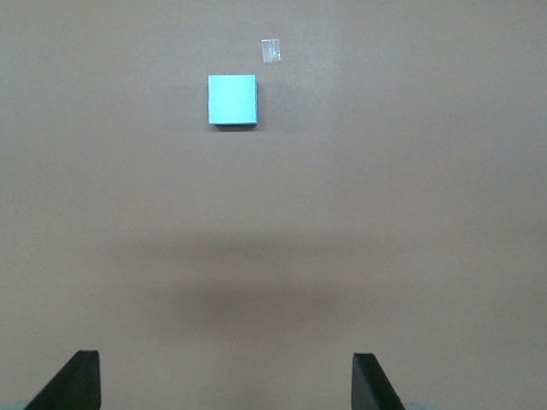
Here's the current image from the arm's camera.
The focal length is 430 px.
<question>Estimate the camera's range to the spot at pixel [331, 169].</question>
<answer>605 mm</answer>
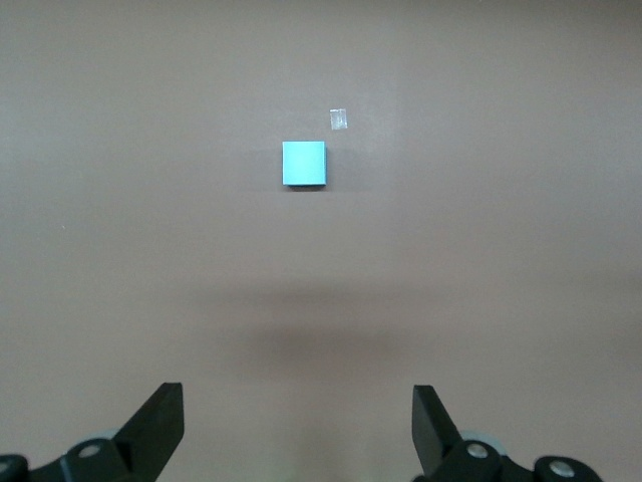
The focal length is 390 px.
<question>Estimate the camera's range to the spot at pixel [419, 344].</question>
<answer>635 mm</answer>
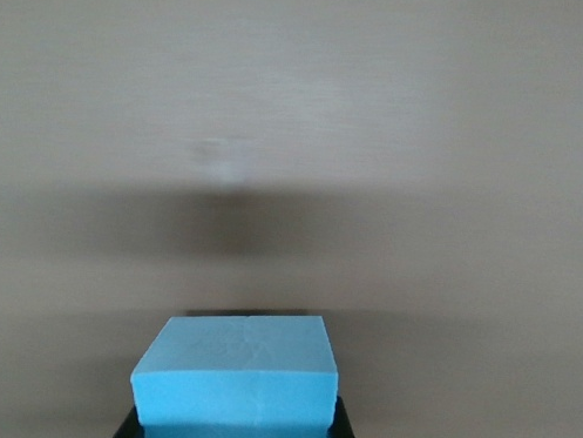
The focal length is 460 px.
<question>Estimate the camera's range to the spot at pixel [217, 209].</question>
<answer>179 mm</answer>
